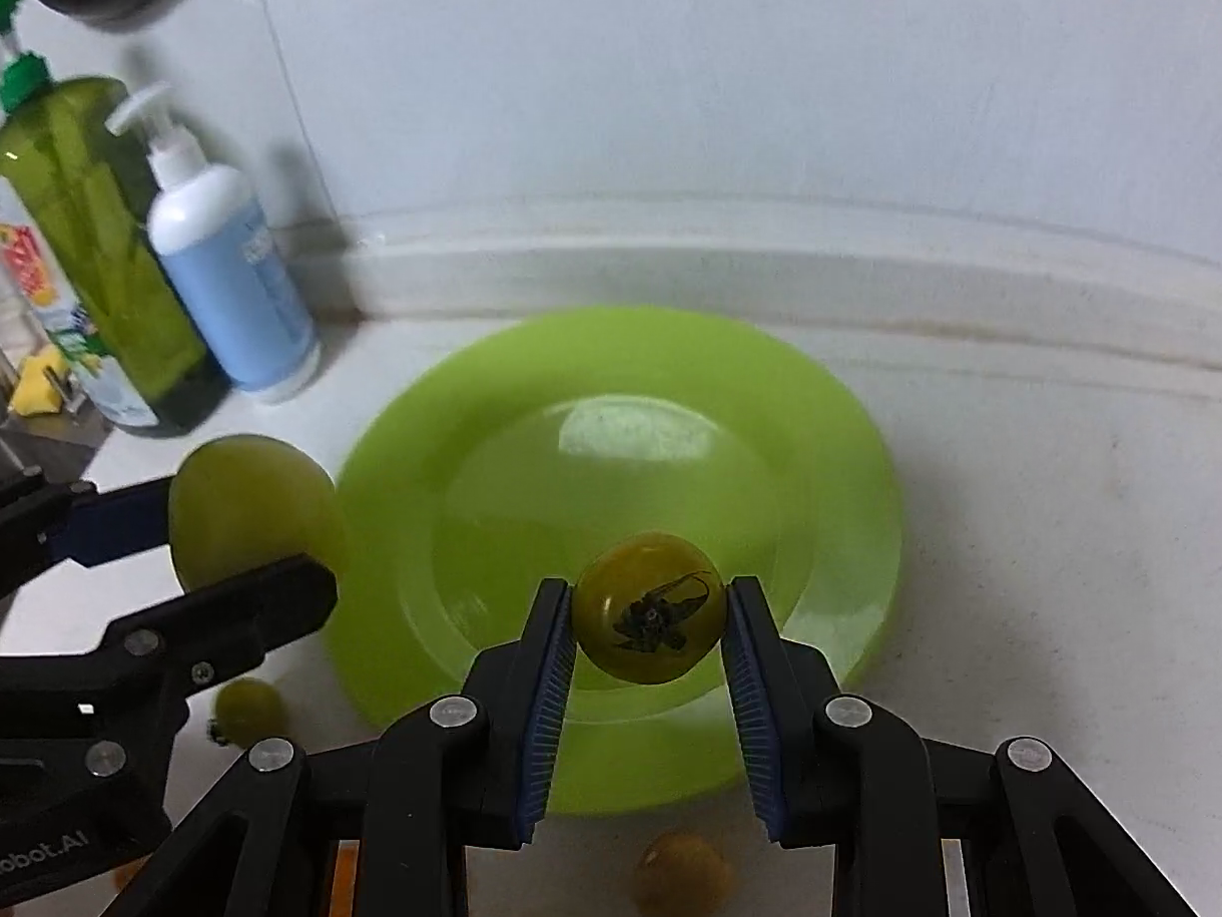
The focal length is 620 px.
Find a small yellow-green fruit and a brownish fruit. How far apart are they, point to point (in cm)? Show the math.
Small yellow-green fruit: at (647, 605), depth ≈ 10.6 cm
Brownish fruit: at (680, 877), depth ≈ 13.1 cm
Offset in the image plane ≈ 8.7 cm
Depth offset = 13.1 − 10.6 = 2.5 cm
Distance = √(offset in the image plane² + depth offset²) = √(8.7² + 2.5²) = 9.1 cm
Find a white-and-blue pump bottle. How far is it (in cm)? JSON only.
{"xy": [213, 244], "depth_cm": 23.0}
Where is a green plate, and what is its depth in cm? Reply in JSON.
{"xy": [569, 433], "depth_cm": 26.4}
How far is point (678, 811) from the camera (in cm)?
16.3
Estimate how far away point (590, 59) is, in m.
0.238
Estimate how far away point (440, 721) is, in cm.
7.2
